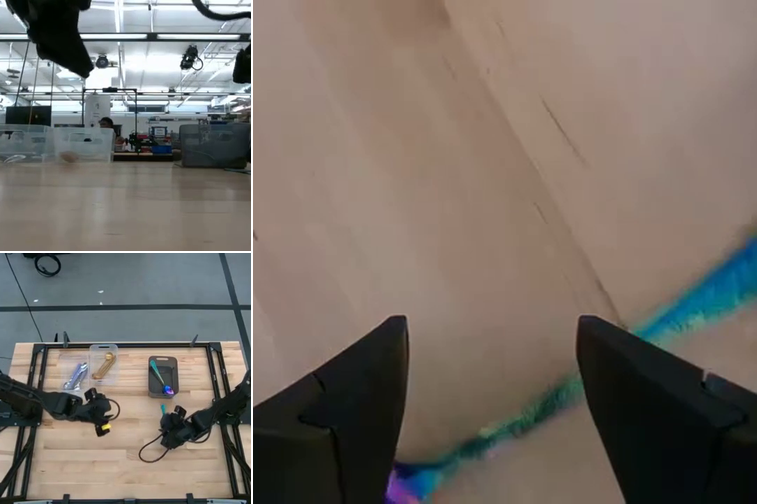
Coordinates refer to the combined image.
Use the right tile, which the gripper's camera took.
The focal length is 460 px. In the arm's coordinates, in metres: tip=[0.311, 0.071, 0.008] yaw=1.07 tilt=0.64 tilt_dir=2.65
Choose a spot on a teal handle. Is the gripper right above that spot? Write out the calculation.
Teal handle: at (740, 273)
Going straight down, the gripper lands at: (494, 341)
Offset right in the image ≈ 0.078 m
Offset up in the image ≈ 0.021 m
Image right, in the arm's axes = (cos(yaw), sin(yaw)) = (cos(1.07), sin(1.07)) = (0.480, 0.877)
Image up, in the arm's axes = (-sin(yaw), cos(yaw)) = (-0.877, 0.480)
Move = offset right × image right + offset up × image up = 0.078 × (0.480, 0.877) + 0.021 × (-0.877, 0.480) = (0.019, 0.078) m
Goal = tip + move = (0.311, 0.071) + (0.019, 0.078) = (0.330, 0.149) m
Distance to move = √(0.019² + 0.078²) = 0.080 m
Lined up (within 0.02 m)? 0.080 ≥ 0.02, so no
